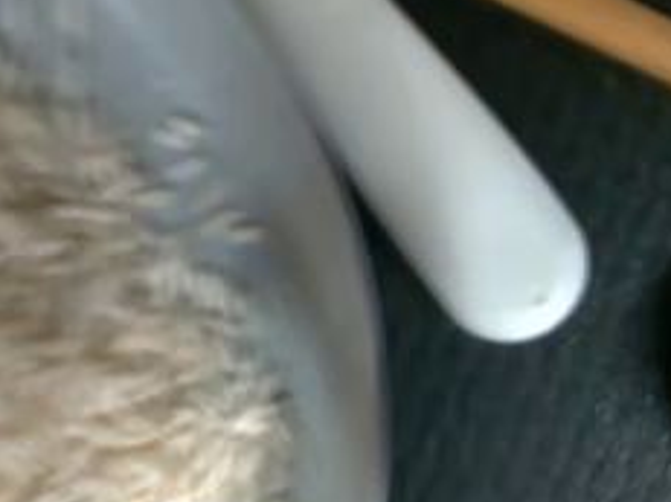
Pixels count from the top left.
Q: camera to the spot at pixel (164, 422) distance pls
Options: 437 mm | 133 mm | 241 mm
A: 133 mm
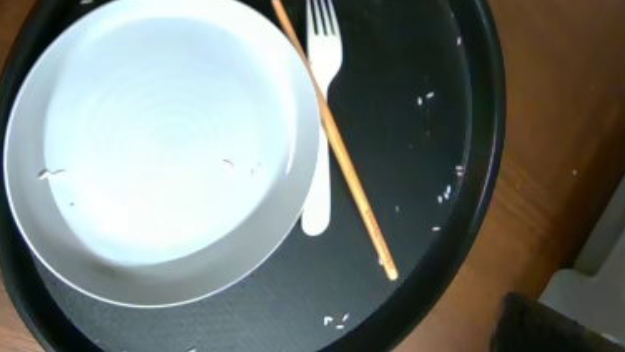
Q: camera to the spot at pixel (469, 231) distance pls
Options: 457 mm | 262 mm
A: 457 mm
